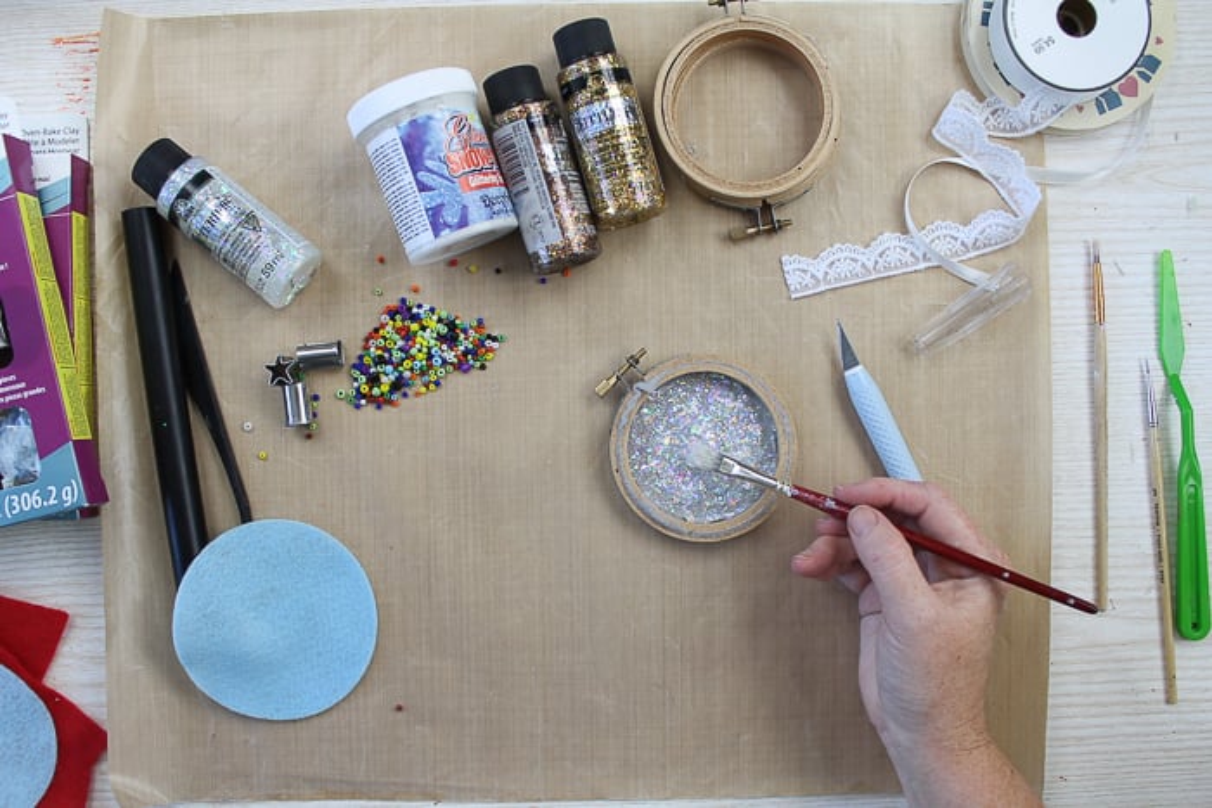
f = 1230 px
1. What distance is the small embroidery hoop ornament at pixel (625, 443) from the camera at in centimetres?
61.3
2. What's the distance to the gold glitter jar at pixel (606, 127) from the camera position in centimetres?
58.2
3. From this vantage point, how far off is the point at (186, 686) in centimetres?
63.1
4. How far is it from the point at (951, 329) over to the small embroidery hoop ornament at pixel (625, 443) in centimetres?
17.5
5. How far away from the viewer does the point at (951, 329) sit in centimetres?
62.6
